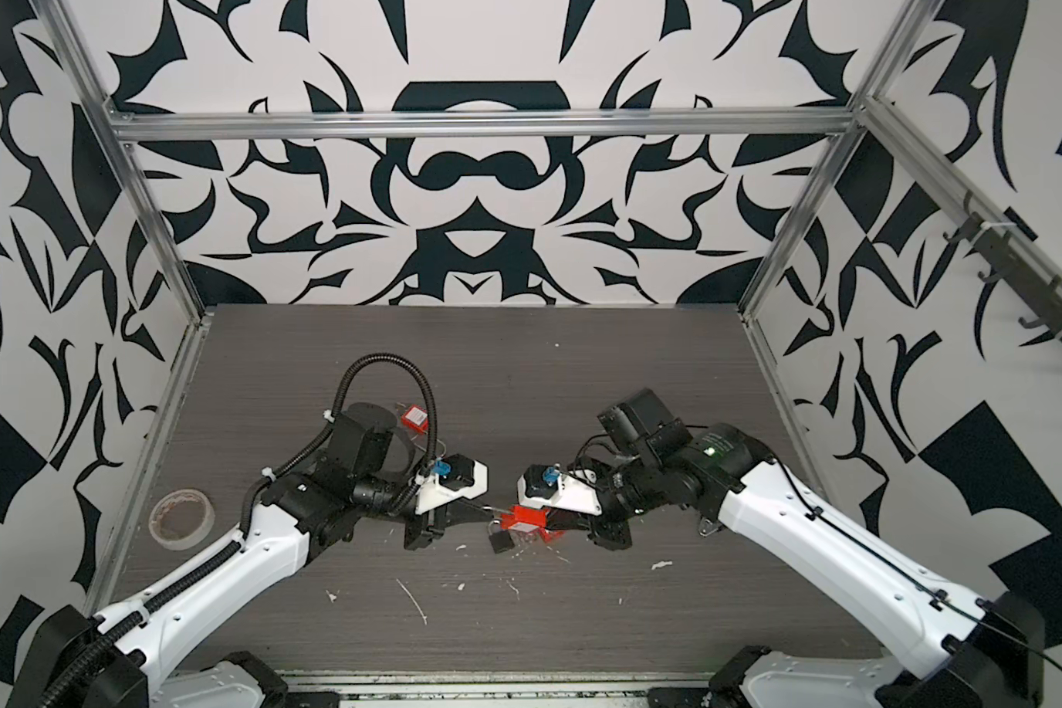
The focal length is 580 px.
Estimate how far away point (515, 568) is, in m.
0.89
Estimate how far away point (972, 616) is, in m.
0.42
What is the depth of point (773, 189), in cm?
107.6
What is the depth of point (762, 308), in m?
1.26
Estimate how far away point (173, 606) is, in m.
0.46
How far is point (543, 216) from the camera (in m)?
1.13
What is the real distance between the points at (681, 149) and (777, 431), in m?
0.54
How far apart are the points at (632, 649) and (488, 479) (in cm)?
39.2
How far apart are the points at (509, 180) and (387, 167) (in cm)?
21.9
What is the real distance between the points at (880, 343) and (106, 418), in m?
1.25
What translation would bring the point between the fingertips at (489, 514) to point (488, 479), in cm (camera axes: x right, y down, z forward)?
-0.7, -6.1, -8.9
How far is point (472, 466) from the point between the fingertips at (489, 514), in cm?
12.4
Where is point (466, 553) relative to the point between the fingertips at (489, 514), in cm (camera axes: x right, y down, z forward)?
-2.3, 10.5, 18.2
